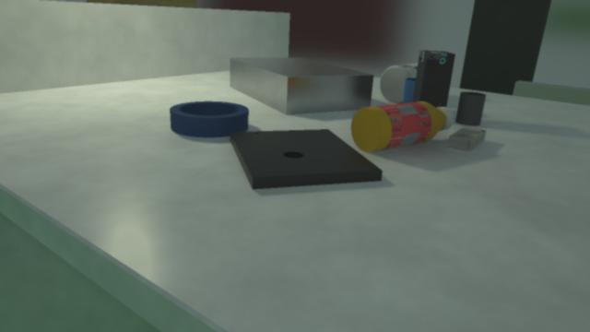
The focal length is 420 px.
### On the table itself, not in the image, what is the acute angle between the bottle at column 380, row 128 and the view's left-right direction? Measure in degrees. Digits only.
34

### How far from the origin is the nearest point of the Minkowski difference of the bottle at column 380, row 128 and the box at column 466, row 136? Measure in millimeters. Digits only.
10

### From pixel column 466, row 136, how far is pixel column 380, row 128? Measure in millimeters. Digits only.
126

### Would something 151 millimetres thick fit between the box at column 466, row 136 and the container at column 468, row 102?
No

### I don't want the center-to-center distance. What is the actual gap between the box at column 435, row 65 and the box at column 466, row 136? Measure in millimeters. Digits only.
83

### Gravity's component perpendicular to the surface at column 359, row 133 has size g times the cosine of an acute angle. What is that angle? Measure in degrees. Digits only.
90

